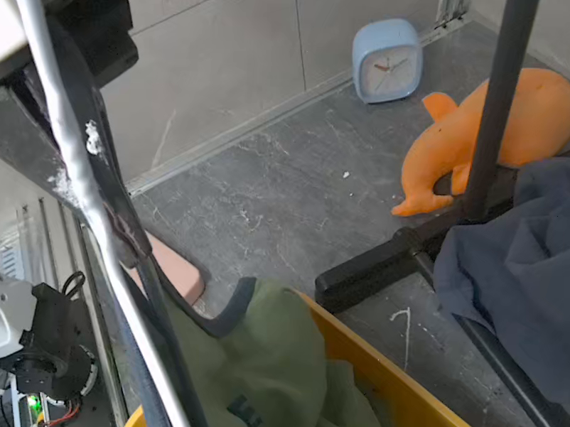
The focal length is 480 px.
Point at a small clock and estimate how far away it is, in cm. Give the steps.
Position in the image: (389, 55)
Opposite edges: (352, 63), (422, 58)
Size in the image = sqrt((422 - 352)^2 + (63 - 58)^2) = 70 px
Actual size: about 9.4 cm
Depth = focal length * actual size / size in the image = 480 * 9.4 / 70 = 64.5 cm
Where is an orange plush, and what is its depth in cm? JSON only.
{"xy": [545, 114], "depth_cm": 53.4}
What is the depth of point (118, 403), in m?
0.552
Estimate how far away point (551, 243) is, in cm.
42.2
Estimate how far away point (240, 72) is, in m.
0.760
